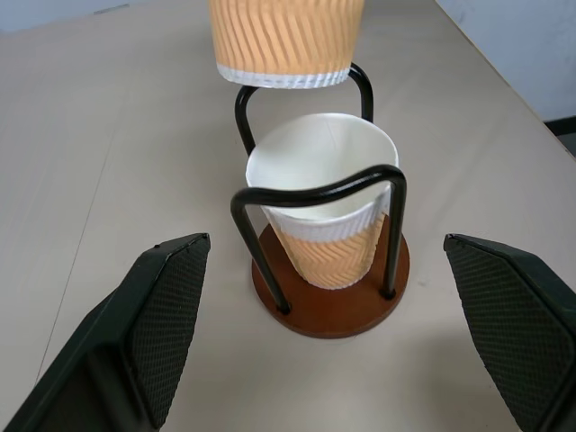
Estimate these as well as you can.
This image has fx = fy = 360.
Question: how far between pixel [46, 246] and pixel [511, 355]
Options: 0.048m | 0.093m | 0.181m | 0.351m
Answer: 0.351m

Question: am i right that pixel [139, 111] is further from camera than pixel [511, 355]
Options: Yes | No
Answer: Yes

Question: whats closer to the camera pixel [364, 136] or pixel [471, 79]
Options: pixel [471, 79] | pixel [364, 136]
Answer: pixel [364, 136]

